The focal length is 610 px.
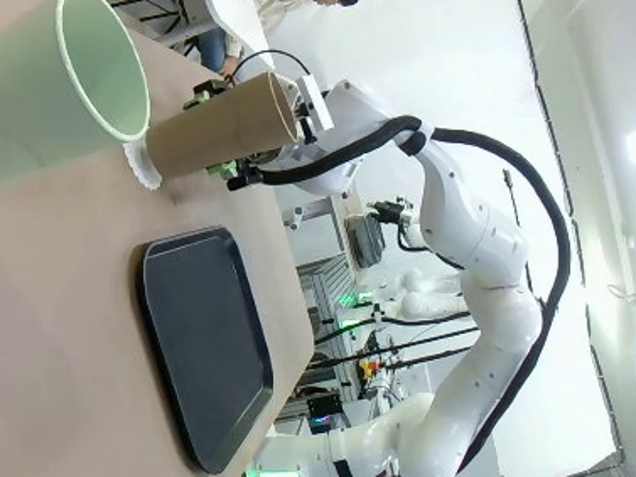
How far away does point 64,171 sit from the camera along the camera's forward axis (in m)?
0.54

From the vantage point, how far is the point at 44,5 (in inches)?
10.01

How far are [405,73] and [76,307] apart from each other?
342.7 cm

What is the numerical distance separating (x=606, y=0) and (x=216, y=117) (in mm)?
3679

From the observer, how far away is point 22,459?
0.35 meters

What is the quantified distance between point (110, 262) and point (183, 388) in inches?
6.67

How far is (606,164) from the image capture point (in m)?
4.04

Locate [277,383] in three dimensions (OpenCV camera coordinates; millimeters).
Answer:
(-68, 251, 1038)

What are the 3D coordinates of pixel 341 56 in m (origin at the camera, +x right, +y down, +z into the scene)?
(0.160, -1.111, 3.632)

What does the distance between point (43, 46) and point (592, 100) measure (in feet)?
14.45

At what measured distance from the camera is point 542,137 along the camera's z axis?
3.76 m

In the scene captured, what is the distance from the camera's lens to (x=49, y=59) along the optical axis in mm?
243

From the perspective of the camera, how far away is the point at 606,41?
3.60 metres

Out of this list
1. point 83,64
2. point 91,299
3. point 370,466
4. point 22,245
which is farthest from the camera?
point 370,466

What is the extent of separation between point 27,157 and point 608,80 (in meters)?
4.17

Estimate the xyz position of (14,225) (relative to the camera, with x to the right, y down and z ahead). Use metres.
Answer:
(-0.232, -0.015, 0.432)

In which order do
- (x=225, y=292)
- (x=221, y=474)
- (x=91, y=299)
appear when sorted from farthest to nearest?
(x=225, y=292)
(x=221, y=474)
(x=91, y=299)

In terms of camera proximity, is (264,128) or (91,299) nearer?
(91,299)

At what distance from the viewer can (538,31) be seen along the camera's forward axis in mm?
3887

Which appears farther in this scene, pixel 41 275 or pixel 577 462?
pixel 577 462

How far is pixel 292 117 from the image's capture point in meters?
0.69

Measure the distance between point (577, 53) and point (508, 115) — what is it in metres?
0.91

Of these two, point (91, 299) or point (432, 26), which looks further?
point (432, 26)
